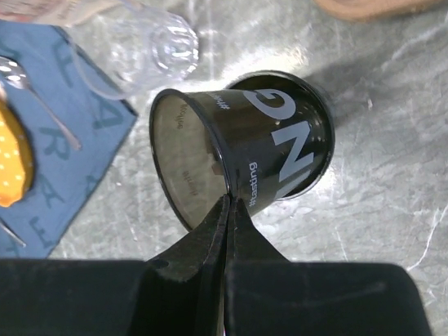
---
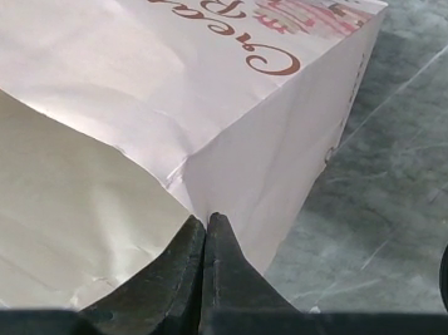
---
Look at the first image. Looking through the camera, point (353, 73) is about 27 centimeters away.
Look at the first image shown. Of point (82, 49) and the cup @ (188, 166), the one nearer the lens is the cup @ (188, 166).
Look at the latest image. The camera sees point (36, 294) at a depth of 22 centimeters.
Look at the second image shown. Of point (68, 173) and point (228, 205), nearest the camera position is point (228, 205).
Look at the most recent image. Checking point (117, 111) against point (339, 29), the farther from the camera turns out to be point (339, 29).
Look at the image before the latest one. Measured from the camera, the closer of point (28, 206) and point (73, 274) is point (73, 274).
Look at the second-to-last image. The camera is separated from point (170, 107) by 19 centimeters.
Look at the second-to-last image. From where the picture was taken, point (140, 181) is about 42 centimeters away.
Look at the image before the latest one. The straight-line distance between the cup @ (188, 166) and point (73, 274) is 18 centimeters.
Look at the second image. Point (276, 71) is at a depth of 18 centimeters.
